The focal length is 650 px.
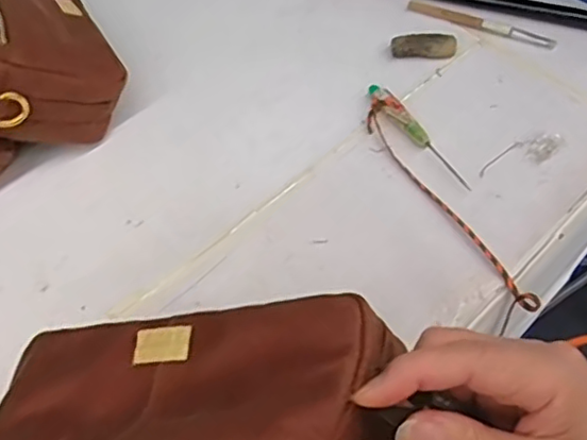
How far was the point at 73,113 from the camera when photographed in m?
0.46

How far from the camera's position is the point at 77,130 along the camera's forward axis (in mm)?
477

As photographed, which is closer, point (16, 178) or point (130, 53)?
point (16, 178)

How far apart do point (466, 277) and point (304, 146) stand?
155 mm

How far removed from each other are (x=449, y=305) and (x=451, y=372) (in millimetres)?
146

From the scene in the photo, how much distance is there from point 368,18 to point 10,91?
285 millimetres

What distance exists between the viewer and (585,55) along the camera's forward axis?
1.575 feet

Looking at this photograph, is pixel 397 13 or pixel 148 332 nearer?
pixel 148 332

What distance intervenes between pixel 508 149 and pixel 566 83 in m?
0.08

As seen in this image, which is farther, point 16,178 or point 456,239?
point 16,178

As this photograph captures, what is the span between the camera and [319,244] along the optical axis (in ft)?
1.39

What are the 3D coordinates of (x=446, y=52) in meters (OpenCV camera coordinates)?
(0.124, -0.136, 0.504)

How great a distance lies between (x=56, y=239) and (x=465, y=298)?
0.27 meters

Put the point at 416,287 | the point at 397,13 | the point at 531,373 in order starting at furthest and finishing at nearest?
1. the point at 397,13
2. the point at 416,287
3. the point at 531,373

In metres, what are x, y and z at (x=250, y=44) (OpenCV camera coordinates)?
(-0.035, -0.152, 0.555)

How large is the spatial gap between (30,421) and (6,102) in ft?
0.69

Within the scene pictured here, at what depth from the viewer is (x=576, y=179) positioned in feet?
1.39

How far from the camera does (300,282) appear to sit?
408mm

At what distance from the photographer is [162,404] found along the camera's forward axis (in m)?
0.28

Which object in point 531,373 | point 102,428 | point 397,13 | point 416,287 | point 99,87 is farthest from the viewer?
point 397,13

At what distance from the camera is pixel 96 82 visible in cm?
46.2

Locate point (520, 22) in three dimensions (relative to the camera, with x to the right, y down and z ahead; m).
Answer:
(0.191, -0.165, 0.511)

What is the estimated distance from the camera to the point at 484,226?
0.41m
